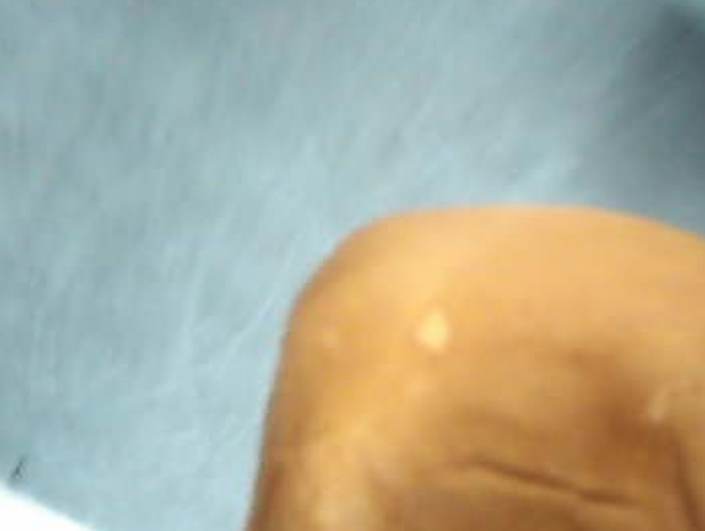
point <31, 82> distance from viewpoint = 24.0cm
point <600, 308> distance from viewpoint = 7.0cm
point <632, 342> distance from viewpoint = 6.8cm
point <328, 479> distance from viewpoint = 7.3cm
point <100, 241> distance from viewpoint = 24.9cm
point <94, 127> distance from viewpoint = 24.1cm
